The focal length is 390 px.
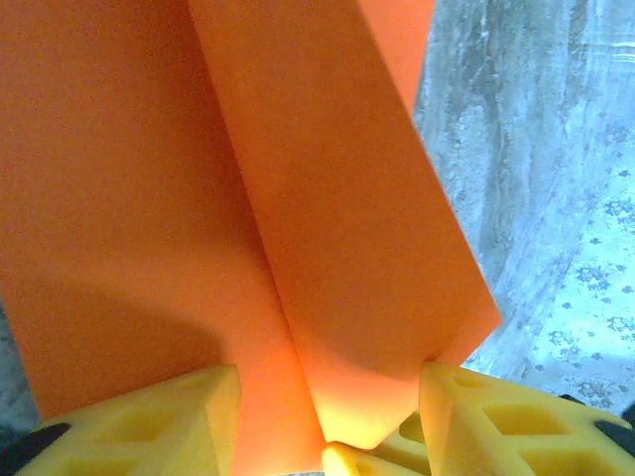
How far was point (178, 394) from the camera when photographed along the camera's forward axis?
0.074 m

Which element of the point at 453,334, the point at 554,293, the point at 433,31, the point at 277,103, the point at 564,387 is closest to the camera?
the point at 277,103

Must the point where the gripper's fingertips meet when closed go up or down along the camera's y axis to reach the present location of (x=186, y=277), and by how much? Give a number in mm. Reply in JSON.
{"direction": "up", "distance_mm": 27}

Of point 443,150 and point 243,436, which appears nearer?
point 243,436

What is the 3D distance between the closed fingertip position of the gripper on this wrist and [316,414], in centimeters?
4.2

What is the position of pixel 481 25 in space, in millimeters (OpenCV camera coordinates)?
(56, -75, 136)

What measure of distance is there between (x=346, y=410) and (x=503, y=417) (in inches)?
2.26

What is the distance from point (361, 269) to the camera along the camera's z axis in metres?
0.082

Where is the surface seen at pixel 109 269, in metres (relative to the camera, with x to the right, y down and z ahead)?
(-0.037, 0.005, 0.066)

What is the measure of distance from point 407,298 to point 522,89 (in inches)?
6.06

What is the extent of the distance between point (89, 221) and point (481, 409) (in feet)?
0.240

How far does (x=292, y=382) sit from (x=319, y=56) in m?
0.088

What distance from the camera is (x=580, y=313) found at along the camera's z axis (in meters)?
0.631

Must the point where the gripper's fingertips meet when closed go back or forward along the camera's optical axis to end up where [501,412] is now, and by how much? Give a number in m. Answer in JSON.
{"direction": "back", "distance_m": 0.023}

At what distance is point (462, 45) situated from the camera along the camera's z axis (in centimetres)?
13.1

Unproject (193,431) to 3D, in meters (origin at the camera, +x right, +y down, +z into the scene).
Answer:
(-0.021, 0.032, 0.064)

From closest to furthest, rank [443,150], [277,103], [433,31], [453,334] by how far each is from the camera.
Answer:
1. [277,103]
2. [453,334]
3. [433,31]
4. [443,150]

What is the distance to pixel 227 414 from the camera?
0.083 metres

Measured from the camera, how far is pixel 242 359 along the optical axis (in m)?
0.095

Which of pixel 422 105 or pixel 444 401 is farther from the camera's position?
pixel 422 105

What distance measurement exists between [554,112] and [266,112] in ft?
0.784

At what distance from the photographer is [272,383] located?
10.6cm

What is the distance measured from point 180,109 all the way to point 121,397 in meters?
0.054

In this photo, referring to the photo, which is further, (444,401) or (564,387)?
(564,387)

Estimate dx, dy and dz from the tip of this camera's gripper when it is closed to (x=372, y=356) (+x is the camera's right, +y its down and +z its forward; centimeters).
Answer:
(1.1, -0.6, 0.4)

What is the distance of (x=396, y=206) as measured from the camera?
0.073 meters

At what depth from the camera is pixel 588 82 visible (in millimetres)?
280
